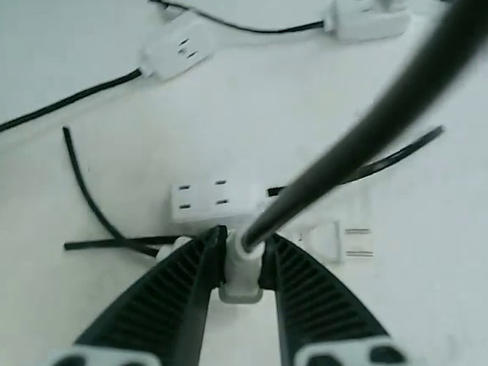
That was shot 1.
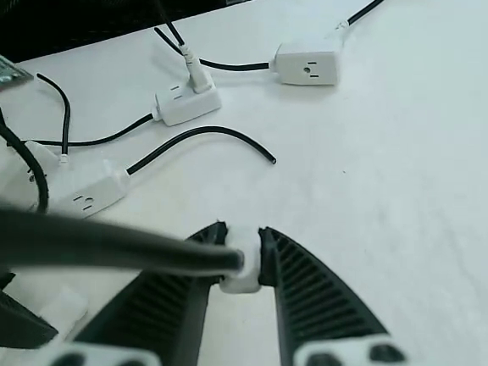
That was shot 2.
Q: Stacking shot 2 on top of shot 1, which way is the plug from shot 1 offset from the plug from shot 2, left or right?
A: left
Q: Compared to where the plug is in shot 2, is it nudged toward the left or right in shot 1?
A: left
